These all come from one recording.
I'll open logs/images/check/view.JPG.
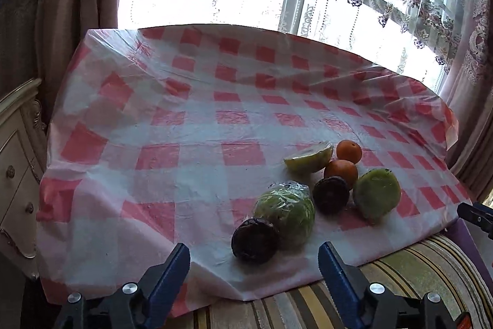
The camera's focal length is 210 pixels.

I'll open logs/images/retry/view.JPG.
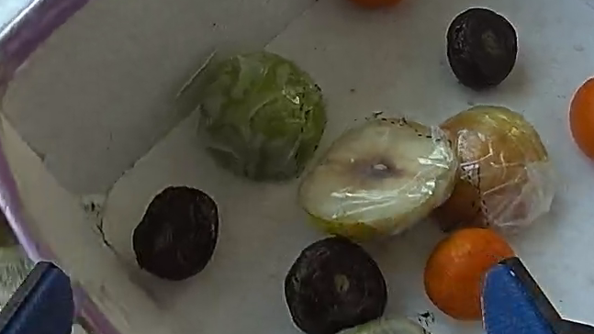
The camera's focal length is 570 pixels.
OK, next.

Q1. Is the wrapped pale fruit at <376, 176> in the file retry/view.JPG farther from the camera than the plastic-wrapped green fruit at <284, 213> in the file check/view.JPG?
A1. yes

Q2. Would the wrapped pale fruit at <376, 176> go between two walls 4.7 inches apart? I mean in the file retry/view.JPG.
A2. yes

